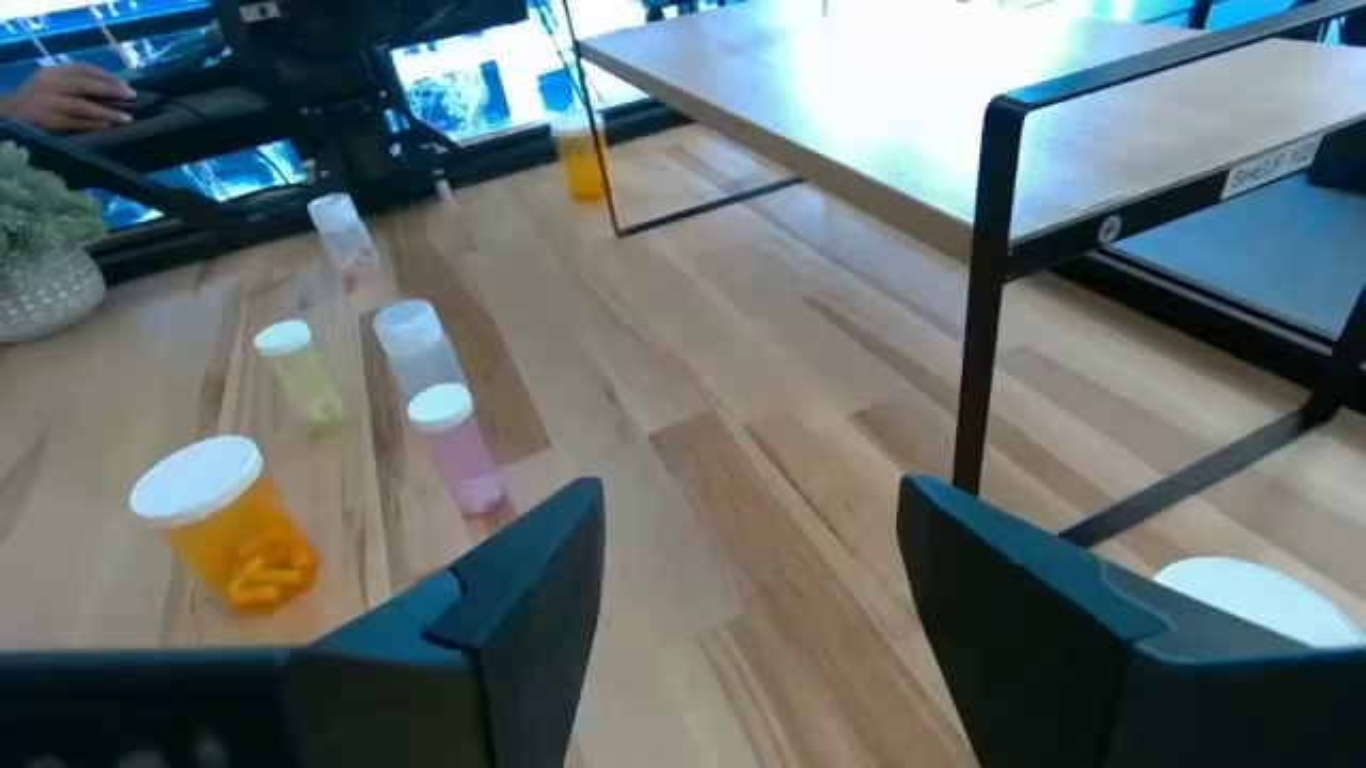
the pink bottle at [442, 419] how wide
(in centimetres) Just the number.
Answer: 2.3
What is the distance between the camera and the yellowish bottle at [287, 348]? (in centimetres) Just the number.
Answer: 36.1
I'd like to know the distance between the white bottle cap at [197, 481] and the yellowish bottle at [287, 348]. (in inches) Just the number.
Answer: 4.5
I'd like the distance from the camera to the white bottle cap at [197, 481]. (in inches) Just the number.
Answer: 10.4
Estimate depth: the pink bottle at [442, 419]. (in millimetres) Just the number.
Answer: 288
